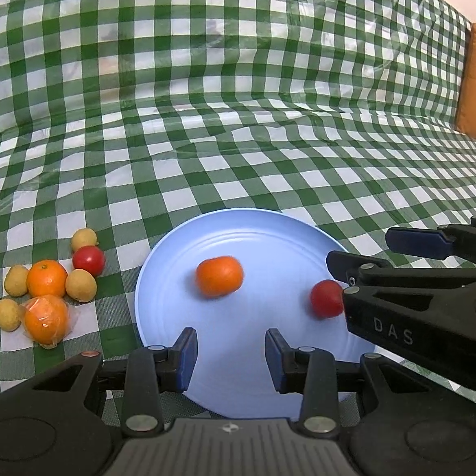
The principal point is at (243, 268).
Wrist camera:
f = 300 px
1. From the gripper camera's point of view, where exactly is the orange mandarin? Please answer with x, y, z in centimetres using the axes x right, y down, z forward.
-1.0, 1.2, 23.2
